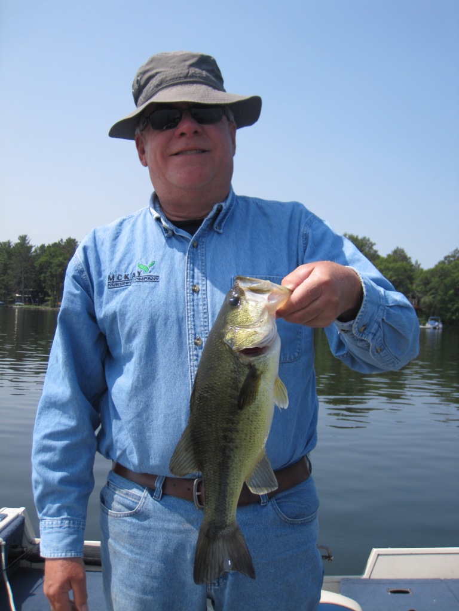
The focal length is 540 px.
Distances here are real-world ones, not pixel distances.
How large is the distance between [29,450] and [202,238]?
10507mm

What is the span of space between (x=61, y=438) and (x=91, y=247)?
3.35 feet

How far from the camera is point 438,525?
8977mm

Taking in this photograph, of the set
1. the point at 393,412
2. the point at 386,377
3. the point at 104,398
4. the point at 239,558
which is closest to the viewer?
the point at 239,558

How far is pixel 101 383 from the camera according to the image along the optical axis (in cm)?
297

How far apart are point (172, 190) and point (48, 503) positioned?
67.4 inches

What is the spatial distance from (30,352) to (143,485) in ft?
95.4

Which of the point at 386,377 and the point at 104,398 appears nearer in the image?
the point at 104,398

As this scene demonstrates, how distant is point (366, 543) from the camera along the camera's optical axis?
8094 mm

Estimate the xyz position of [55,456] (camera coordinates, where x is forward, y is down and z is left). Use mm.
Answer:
(2729, 768, 887)

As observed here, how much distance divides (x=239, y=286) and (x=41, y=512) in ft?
5.15

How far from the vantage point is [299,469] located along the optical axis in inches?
102

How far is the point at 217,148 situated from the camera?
2.78 metres

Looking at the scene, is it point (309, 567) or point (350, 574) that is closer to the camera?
point (309, 567)

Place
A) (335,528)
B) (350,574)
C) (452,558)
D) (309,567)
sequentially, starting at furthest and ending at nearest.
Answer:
1. (335,528)
2. (350,574)
3. (452,558)
4. (309,567)

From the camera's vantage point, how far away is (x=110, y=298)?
278 cm

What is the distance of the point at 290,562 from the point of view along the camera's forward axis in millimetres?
2447

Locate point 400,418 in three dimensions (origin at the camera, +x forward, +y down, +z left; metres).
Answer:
(16.84, 3.56, -5.38)

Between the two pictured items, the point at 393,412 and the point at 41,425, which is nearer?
the point at 41,425

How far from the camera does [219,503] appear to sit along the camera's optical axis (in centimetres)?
216

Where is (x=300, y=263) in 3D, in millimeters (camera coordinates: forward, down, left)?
(2768, -218, -369)

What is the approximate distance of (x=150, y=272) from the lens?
275 cm

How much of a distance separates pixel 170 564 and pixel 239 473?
2.16ft
